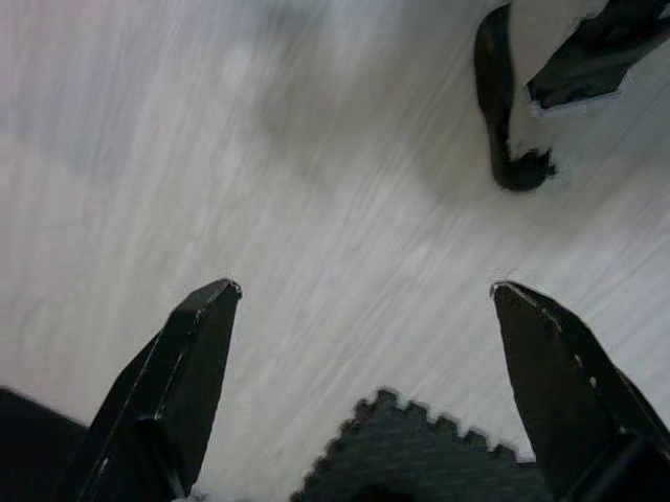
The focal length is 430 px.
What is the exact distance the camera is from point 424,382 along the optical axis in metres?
0.569

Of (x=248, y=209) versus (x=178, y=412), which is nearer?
(x=178, y=412)

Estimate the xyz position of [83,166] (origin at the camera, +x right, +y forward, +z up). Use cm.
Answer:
(-31.8, 52.8, 10.4)

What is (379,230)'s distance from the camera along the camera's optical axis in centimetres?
50.3

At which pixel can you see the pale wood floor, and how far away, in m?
[313,156], 0.484 m

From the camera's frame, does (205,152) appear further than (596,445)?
Yes

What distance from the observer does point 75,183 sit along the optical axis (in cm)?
53.8

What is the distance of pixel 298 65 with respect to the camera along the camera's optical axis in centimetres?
45.0

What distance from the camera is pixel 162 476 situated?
2.81 inches

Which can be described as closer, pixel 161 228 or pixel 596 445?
pixel 596 445

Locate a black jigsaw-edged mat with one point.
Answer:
(419, 460)

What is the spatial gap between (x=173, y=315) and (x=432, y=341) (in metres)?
0.496

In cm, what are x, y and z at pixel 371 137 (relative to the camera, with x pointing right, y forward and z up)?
(3.6, 46.7, 12.3)

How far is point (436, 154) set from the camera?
0.462 meters

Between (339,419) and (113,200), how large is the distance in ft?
1.411

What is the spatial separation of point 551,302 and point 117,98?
0.532 meters

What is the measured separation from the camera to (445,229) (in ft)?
1.606

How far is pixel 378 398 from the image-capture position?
59.3cm

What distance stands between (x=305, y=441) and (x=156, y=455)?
63.1 cm
